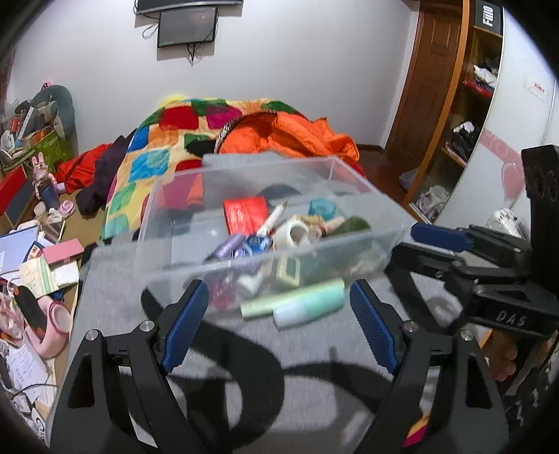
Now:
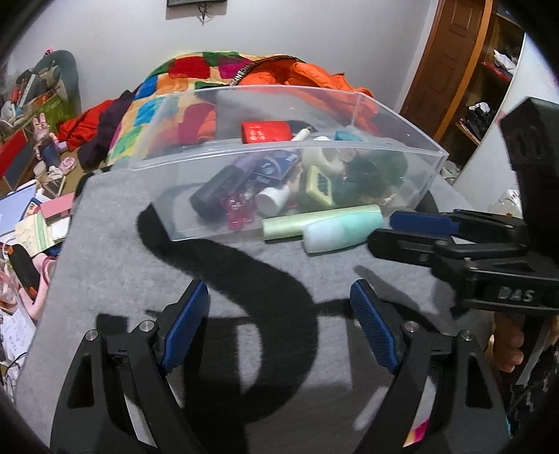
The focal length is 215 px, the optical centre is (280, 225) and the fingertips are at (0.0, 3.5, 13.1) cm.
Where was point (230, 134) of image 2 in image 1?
[216, 203]
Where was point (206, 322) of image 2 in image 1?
[202, 381]
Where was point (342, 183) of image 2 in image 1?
[311, 261]
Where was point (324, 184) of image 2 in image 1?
[292, 267]
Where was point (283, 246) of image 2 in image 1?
[259, 322]
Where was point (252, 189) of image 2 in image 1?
[232, 275]
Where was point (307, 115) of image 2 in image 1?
[288, 174]
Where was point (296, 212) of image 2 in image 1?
[269, 292]
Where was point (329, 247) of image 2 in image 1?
[295, 322]
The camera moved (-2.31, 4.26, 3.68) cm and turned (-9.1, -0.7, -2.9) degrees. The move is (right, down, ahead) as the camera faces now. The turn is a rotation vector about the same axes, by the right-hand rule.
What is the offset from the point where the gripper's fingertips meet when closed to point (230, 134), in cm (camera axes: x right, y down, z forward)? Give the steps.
Match in image 1: (216, 203)
Lens distortion: too large to triangulate
Estimated depth ≈ 24.5 cm
Right of the camera ≈ -6.1 cm
Down from the camera ≈ -11.3 cm
Offset = (right, down, depth) - fingertips = (-6.1, -11.3, 24.5) - (0.0, 3.5, 13.1) = (-6.1, -14.8, 11.4) cm
Would the fingertips close on that exact spot? no
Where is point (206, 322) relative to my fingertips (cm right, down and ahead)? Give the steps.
Match in image 1: (202, 381)
Lens distortion: too large to triangulate
Estimated depth ≈ 11.2 cm
Right of the camera ≈ -4.3 cm
Down from the camera ≈ 5.7 cm
Offset = (right, down, depth) - fingertips = (-4.3, 5.7, 11.2) - (0.0, 3.5, 13.1) = (-4.3, 2.2, -1.9) cm
Would the fingertips close on that exact spot? maybe
